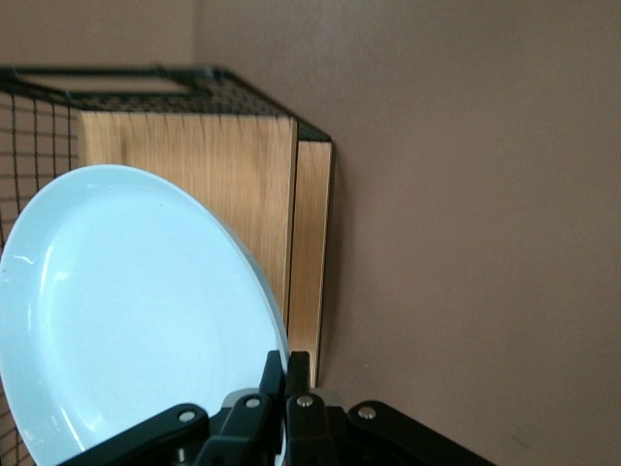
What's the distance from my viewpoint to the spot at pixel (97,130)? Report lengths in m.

Roughly 0.251 m from the viewpoint.

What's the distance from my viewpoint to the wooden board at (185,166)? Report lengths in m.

Roughly 0.242 m from the viewpoint.

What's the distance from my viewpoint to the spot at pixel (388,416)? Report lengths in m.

Roughly 0.107 m from the viewpoint.

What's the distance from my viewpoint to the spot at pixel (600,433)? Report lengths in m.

Roughly 0.365 m from the viewpoint.

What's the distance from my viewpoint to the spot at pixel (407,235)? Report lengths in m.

Roughly 0.377 m from the viewpoint.

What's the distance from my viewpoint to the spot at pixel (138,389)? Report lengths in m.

Roughly 0.198 m from the viewpoint.

